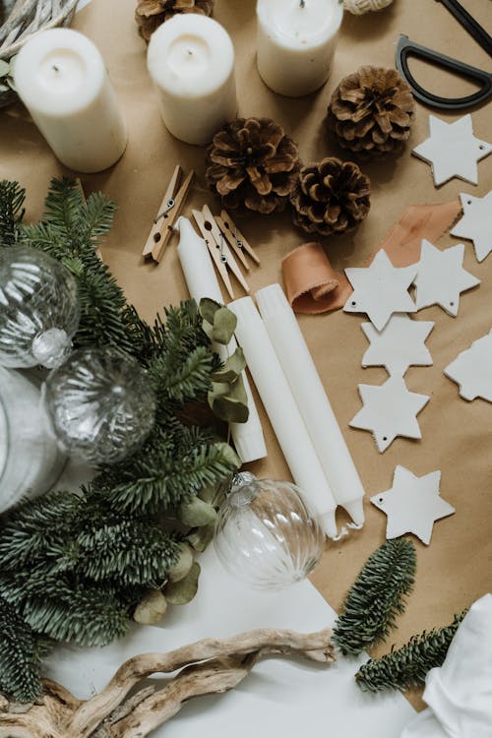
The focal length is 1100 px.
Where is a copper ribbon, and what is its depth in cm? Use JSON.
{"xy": [334, 284], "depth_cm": 80.6}
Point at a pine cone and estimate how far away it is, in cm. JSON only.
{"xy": [253, 164], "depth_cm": 79.3}
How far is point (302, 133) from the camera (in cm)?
84.0
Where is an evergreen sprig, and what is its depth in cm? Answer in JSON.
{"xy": [376, 596], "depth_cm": 76.0}
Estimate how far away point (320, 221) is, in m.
0.797
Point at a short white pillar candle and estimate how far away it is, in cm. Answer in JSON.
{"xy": [71, 99], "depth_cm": 75.2}
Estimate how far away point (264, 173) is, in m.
0.793
